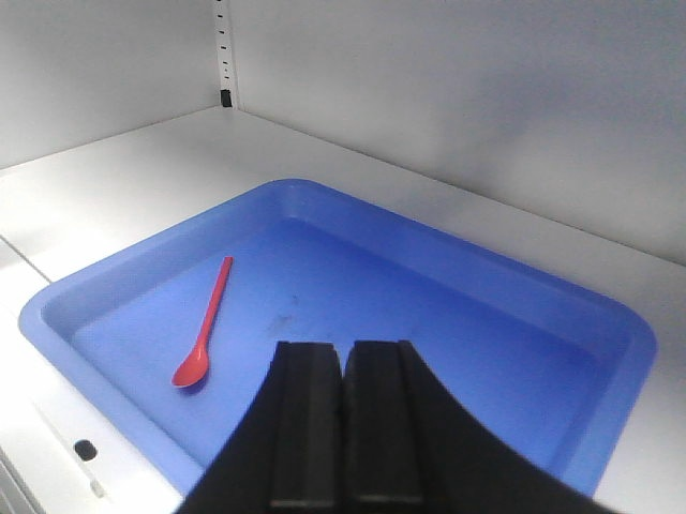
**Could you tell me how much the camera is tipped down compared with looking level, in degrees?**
35 deg

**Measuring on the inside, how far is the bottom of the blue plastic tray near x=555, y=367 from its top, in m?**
0.028 m

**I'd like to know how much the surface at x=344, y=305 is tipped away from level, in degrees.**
1 deg

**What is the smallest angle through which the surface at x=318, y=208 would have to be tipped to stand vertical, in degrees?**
20 deg

